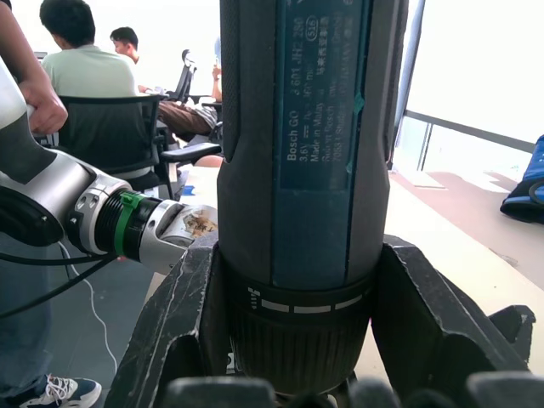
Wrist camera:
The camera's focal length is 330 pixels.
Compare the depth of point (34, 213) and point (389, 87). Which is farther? point (34, 213)
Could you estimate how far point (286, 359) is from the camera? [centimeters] 7.8
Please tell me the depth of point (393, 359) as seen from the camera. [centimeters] 7.4
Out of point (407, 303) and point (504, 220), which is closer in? point (407, 303)
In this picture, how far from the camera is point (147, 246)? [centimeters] 26.0
